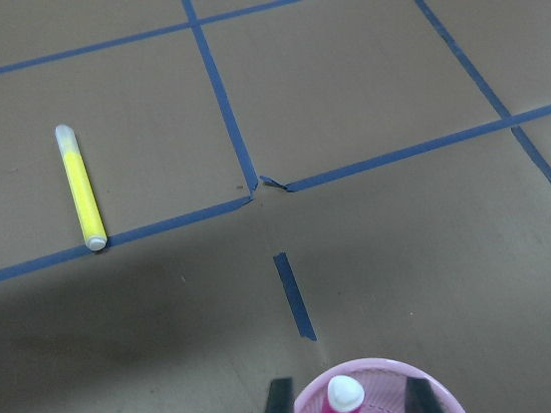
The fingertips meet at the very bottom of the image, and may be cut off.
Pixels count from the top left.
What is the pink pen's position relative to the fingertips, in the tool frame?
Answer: For the tool tip to get to the pink pen, move it 0.1 cm left, 0.1 cm up and 0.6 cm forward.
